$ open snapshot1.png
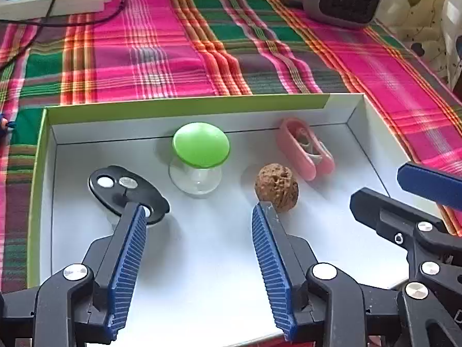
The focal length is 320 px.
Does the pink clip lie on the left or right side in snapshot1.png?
right
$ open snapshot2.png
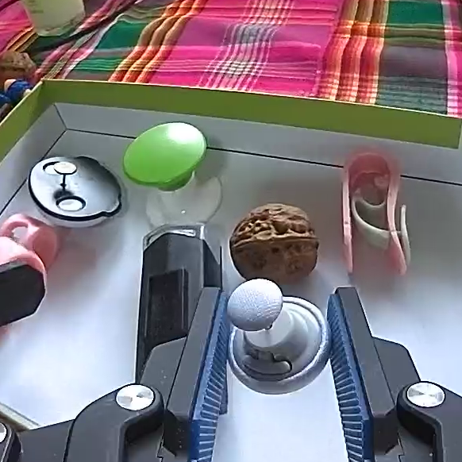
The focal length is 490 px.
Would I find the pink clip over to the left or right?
right
